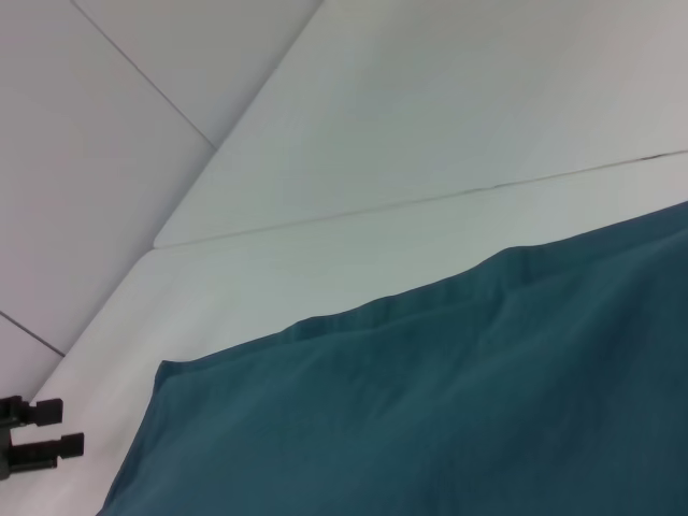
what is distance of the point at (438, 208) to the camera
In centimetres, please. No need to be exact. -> 52 cm
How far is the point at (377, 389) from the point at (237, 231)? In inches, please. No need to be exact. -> 15 in
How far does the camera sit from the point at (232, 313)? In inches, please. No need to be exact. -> 25 in
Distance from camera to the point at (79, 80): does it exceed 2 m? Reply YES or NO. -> NO
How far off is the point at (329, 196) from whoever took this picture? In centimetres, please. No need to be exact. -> 66 cm
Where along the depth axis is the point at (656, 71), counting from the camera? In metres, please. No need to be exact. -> 0.46 m
